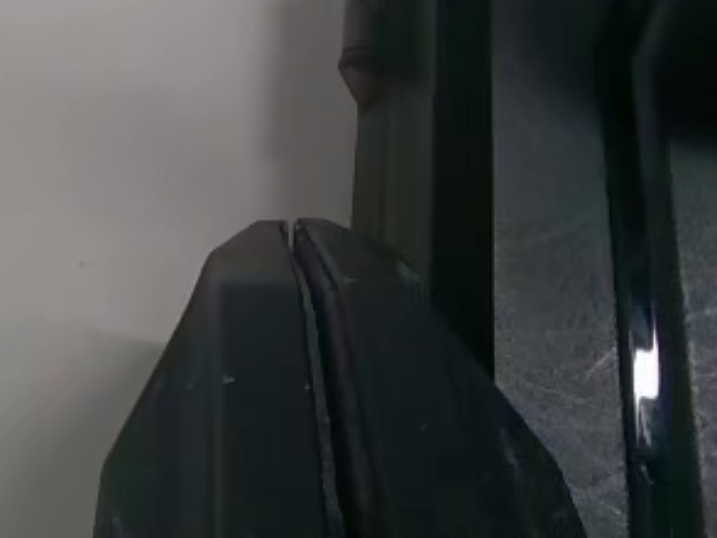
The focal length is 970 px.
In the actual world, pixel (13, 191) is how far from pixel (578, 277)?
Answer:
0.059 m
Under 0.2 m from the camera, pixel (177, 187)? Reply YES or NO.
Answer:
YES
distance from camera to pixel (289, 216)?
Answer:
0.114 m
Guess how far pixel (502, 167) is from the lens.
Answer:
0.098 m
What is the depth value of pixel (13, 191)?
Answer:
0.103 m
